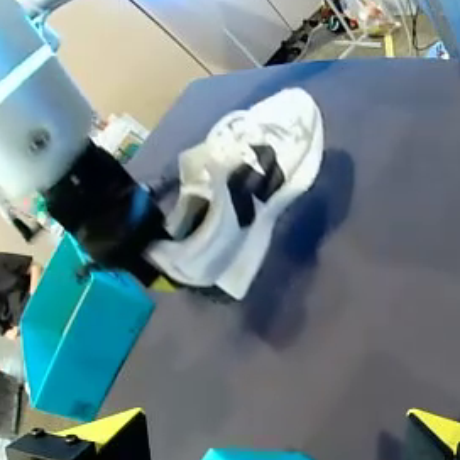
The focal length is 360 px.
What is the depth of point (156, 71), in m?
1.969
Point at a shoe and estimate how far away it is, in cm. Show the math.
Location: (256, 161)
Edge pixels: (184, 152), (282, 212)
Apparent size = sqrt((282 - 184)^2 + (212 - 152)^2) = 115 px
Real size: about 13.0 cm
Distance = focal length * real size / apparent size = 360 * 13.0 / 115 = 40.7 cm
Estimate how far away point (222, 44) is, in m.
2.099
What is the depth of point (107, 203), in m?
0.252
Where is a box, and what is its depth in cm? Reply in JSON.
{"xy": [83, 323], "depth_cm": 56.4}
